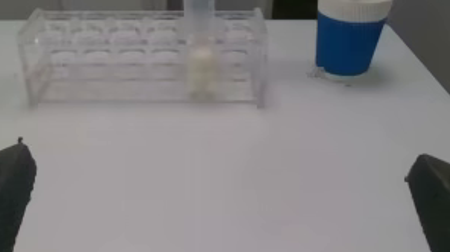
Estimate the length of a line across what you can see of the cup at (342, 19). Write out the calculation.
True size ≈ 6.6 cm
Opposite edges: (317, 10), (379, 33)
Apparent size = √((379 - 317)² + (33 - 10)²) = 66 px
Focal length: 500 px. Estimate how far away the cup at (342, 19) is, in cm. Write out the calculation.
Distance = focal length · true size / apparent size = 500 · 6.6 / 66 = 50.0 cm
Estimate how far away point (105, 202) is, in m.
0.38
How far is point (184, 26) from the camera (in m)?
0.49
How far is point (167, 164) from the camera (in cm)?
42.1
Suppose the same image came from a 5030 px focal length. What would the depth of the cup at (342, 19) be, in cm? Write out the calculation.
Distance = focal length · true size / apparent size = 5030 · 6.6 / 66 = 503.0 cm
